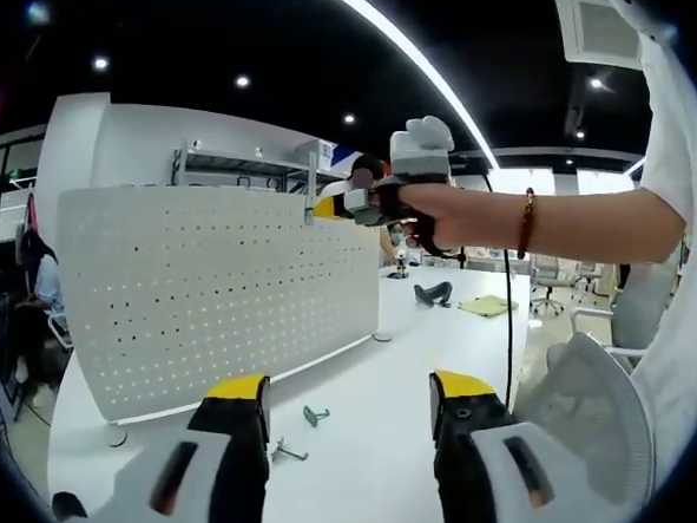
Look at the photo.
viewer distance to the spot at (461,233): 8.9 inches
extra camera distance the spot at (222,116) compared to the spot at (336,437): 81.9 inches
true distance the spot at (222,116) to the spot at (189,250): 118.2 inches
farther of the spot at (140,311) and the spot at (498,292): the spot at (498,292)
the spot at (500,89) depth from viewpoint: 89.2 inches
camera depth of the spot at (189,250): 12.7 inches
